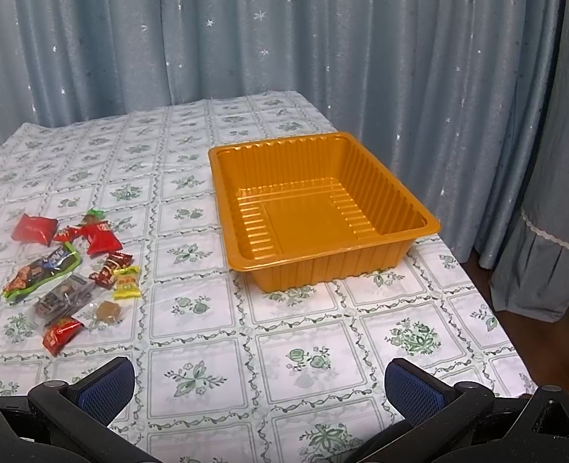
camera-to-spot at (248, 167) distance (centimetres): 55.3
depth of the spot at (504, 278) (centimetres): 134.7
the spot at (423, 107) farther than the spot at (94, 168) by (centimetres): 53.1
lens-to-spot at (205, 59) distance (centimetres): 95.1
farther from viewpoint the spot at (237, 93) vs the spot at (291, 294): spot at (237, 93)
